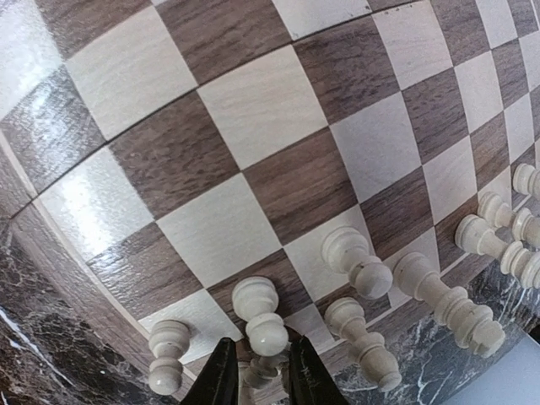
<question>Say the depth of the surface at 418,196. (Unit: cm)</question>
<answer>Close to 10.2 centimetres.</answer>
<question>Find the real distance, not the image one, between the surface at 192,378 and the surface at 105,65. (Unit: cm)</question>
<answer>The distance is about 12.6 centimetres.</answer>
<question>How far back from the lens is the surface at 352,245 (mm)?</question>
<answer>Around 91 millimetres.</answer>
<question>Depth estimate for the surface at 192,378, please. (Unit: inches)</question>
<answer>Approximately 4.4 inches.</answer>
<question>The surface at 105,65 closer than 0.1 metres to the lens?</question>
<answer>yes</answer>
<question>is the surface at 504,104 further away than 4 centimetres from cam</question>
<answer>yes</answer>
